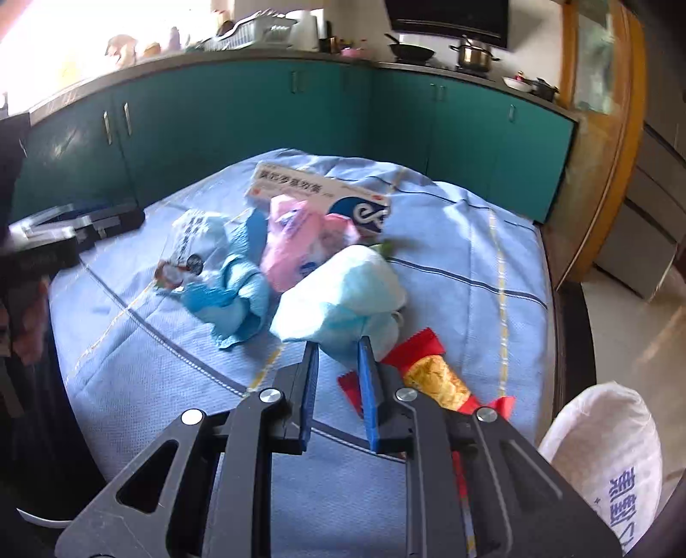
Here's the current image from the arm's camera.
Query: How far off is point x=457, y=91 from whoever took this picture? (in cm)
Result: 111.4 centimeters
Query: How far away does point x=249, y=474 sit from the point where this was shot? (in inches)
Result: 1.8 inches
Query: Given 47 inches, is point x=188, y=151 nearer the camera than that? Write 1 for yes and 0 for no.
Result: 1
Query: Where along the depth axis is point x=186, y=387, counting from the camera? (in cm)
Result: 14.5 centimeters
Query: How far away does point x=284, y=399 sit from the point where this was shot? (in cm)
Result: 7.6 centimeters
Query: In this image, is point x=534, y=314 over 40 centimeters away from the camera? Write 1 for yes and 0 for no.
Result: 0
